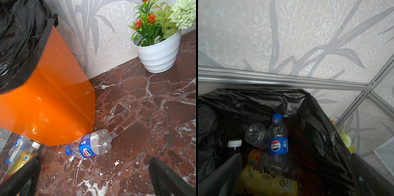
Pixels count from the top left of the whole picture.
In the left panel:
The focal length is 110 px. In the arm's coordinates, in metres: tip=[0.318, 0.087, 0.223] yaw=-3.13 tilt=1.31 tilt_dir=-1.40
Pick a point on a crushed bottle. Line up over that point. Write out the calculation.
Crushed bottle: at (89, 146)
Spot straight below the gripper: (146, 194)
Offset right in the image ≈ -0.108 m
Offset up in the image ≈ 0.099 m
Image right, in the arm's axes = (cos(yaw), sin(yaw)) = (cos(-3.13), sin(-3.13)) = (-1.000, -0.012)
Image up, in the arm's axes = (-sin(yaw), cos(yaw)) = (0.012, -1.000)
Move = offset right * image right + offset up * image up = -0.108 * (-1.000, -0.012) + 0.099 * (0.012, -1.000) = (0.109, -0.098) m
New position = tip + move = (0.318, 0.087) + (0.109, -0.098) = (0.427, -0.011) m
Distance to move = sqrt(0.109^2 + (-0.098)^2) = 0.147 m
Already lined up (within 0.02 m)? 0.147 >= 0.02, so no
